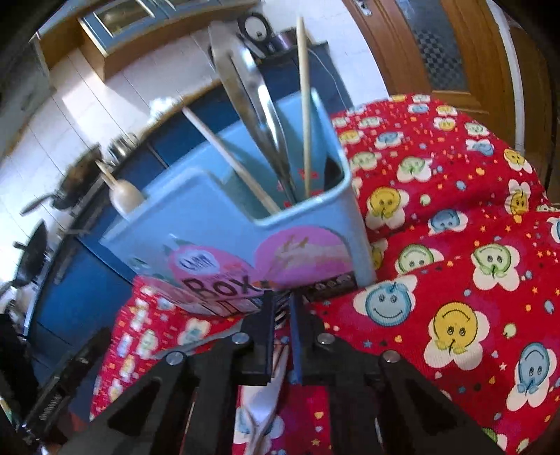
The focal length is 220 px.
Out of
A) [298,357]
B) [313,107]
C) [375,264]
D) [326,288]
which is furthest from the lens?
[375,264]

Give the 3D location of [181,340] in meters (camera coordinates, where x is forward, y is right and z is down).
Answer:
(0.172, -0.093, 0.091)

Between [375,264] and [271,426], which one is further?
[375,264]

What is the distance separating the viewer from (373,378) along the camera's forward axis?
5.9 cm

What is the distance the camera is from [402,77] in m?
0.821

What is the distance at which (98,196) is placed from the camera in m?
0.468

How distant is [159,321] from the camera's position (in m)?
0.211

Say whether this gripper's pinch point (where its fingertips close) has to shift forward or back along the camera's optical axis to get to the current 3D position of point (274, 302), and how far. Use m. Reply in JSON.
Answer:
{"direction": "back", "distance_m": 0.019}

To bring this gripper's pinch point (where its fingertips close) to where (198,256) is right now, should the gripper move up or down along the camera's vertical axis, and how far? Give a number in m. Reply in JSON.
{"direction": "up", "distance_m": 0.029}

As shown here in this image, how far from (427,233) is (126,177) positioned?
73.5 cm

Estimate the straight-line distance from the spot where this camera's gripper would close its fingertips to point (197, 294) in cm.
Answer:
6.6

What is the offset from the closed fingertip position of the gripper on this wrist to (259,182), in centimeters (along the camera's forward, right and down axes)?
(1.7, -1.6, -7.9)

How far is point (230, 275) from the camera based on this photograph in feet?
0.408

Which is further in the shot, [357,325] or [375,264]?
[375,264]

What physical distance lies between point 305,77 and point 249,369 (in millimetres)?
139

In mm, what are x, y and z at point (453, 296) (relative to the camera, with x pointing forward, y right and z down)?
(86, 94, 29)

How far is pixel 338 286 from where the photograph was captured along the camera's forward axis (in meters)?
0.128

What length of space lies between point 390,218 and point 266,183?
0.098m

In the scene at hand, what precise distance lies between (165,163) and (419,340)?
0.750 meters

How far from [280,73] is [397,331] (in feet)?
3.647

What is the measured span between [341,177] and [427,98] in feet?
1.101

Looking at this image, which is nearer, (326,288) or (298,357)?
(298,357)

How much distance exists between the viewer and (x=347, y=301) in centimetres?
12.4

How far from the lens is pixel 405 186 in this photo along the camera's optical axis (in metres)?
0.152

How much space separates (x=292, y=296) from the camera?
0.113 metres

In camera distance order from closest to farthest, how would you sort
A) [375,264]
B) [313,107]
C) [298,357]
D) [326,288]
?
[298,357] < [313,107] < [326,288] < [375,264]

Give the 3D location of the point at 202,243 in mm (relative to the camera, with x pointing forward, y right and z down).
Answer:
(106, -41, 0)
